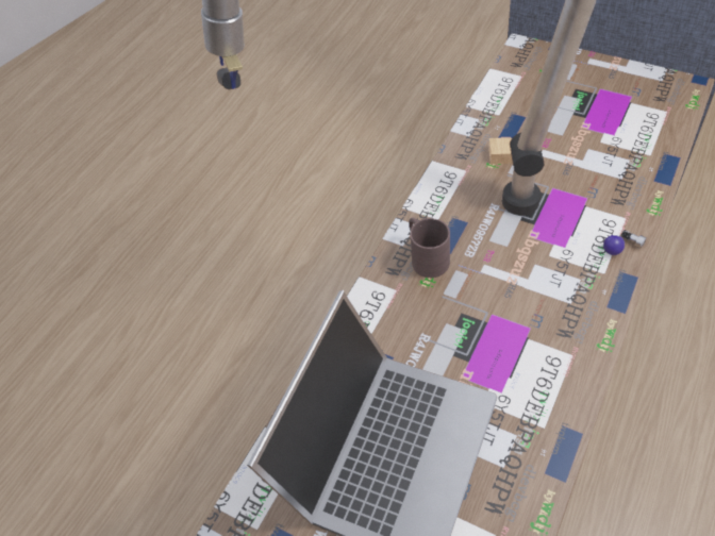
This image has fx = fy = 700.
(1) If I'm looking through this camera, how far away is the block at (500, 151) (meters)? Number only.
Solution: 1.49
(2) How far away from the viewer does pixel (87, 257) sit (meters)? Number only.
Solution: 2.43
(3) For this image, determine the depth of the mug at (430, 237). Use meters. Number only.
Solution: 1.36
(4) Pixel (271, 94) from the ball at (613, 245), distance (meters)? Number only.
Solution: 1.89
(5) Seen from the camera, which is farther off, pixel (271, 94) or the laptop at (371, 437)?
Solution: pixel (271, 94)
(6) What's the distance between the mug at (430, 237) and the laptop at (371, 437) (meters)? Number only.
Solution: 0.41
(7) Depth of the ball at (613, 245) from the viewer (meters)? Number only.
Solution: 1.31
